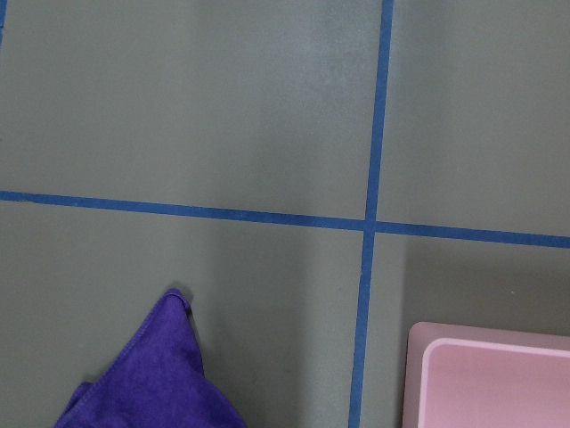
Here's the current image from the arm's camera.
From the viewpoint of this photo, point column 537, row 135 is 14.4 inches away.
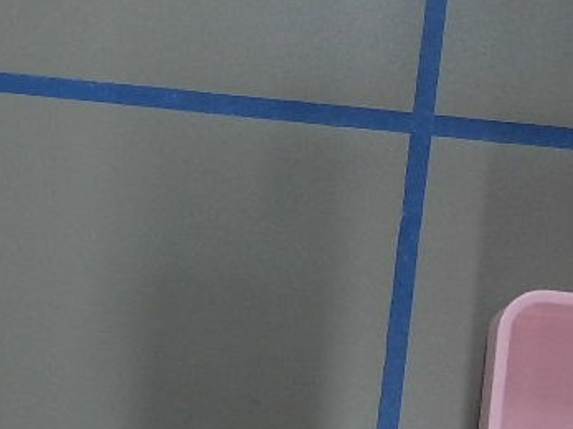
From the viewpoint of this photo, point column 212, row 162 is 14.7 inches away.
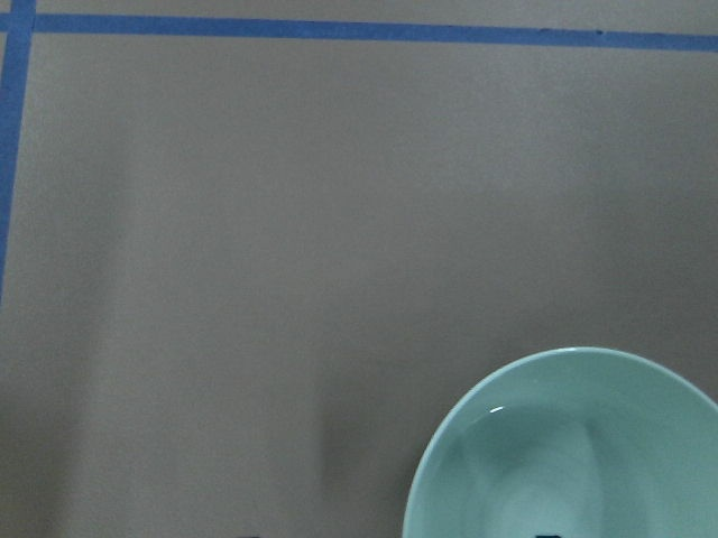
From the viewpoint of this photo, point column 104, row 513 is 6.9 inches away.
